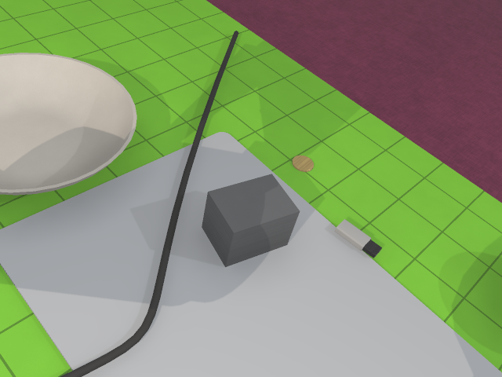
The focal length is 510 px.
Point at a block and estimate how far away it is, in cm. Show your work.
Pixel: (249, 219)
Endpoints: (205, 233), (292, 202)
Size in the image = √((292 - 205)² + (233 - 202)²) = 92 px
Physical size ≈ 7.5 cm
Depth = focal length × physical size / size in the image = 510 × 7.5 / 92 = 41.6 cm
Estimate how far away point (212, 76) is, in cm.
58.0
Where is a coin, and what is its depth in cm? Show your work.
Pixel: (303, 163)
Endpoints: (292, 163), (313, 163)
Size in the image = 313 - 292 = 21 px
Physical size ≈ 2.1 cm
Depth = focal length × physical size / size in the image = 510 × 2.1 / 21 = 51.0 cm
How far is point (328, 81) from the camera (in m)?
1.791
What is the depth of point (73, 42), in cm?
57.7
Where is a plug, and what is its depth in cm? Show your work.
Pixel: (358, 238)
Endpoints: (339, 224), (378, 253)
Size in the image = √((378 - 339)² + (253 - 224)²) = 49 px
Physical size ≈ 4.0 cm
Depth = focal length × physical size / size in the image = 510 × 4.0 / 49 = 41.6 cm
